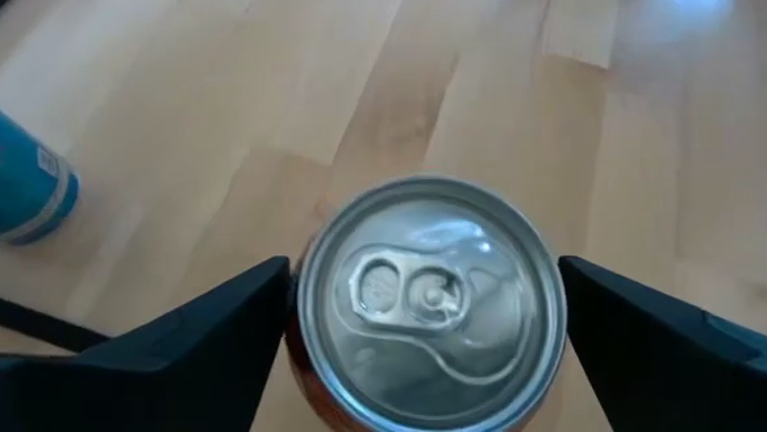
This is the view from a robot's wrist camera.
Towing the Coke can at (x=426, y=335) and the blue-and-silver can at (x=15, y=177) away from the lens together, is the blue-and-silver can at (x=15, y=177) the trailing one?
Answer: No.
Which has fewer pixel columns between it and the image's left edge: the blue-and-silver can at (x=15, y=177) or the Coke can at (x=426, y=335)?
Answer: The blue-and-silver can.
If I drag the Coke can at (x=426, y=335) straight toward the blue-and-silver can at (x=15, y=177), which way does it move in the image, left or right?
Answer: Left.
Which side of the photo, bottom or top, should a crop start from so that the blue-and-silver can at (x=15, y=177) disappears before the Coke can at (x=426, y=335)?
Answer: Top.
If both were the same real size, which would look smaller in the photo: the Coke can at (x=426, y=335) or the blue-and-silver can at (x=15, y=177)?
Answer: The blue-and-silver can.
